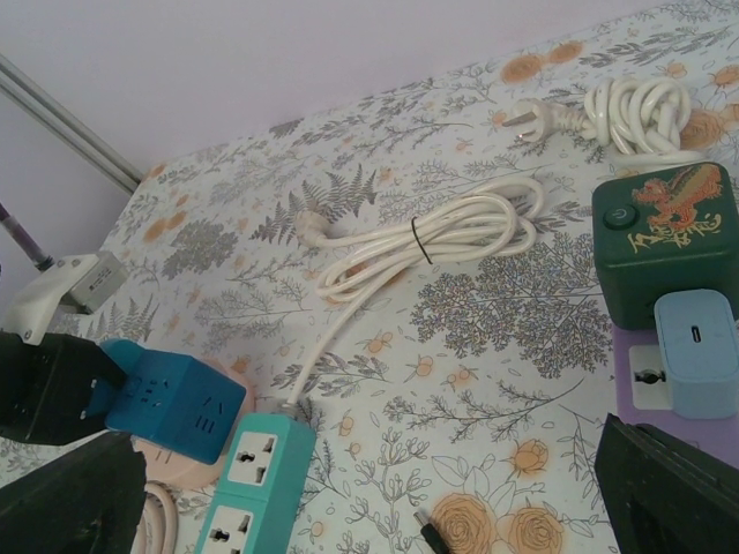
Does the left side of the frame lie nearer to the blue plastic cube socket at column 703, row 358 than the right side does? no
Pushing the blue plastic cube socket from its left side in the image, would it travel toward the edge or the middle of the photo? the edge
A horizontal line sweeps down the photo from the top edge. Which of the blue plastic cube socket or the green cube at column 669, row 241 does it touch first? the green cube
